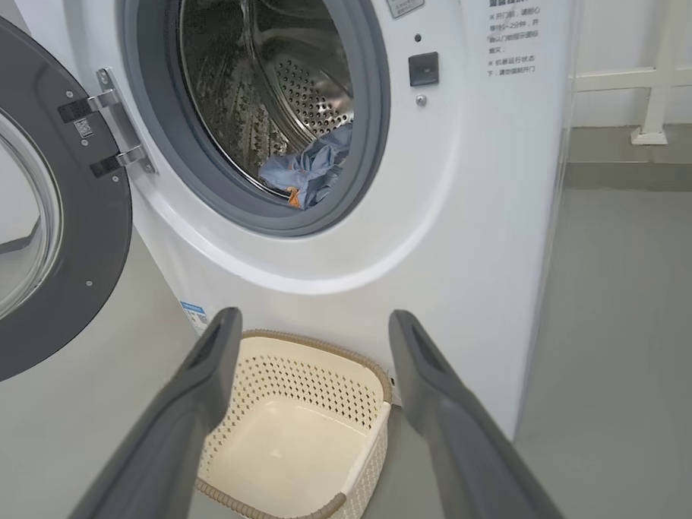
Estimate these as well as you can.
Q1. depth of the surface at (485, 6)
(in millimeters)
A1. ~233 millimeters

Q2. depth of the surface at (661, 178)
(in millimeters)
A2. ~869 millimeters

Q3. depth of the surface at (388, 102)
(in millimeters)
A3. ~310 millimeters

